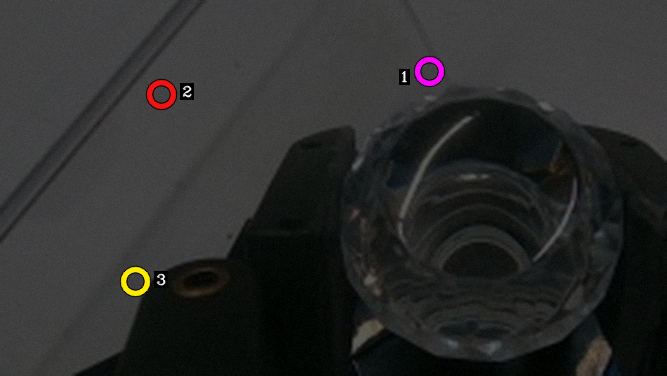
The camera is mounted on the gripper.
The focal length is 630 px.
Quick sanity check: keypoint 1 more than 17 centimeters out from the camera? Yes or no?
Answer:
Yes
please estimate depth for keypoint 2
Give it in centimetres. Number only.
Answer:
25.6
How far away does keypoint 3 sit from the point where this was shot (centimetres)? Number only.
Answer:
22.1
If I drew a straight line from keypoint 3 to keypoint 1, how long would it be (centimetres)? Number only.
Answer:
12.7
